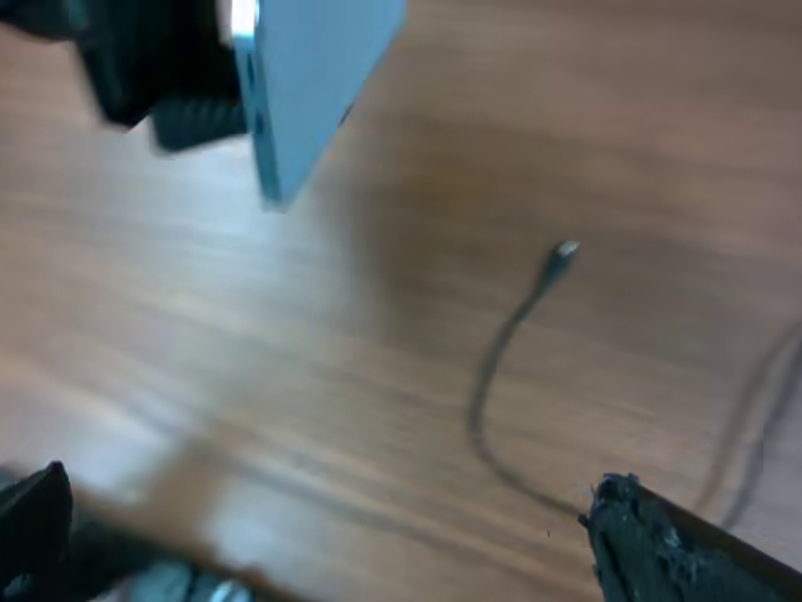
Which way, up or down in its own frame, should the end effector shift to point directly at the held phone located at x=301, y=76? up
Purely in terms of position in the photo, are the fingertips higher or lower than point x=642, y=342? lower
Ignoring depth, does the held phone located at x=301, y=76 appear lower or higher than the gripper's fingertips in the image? higher
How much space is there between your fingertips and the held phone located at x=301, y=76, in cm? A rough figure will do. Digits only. 12
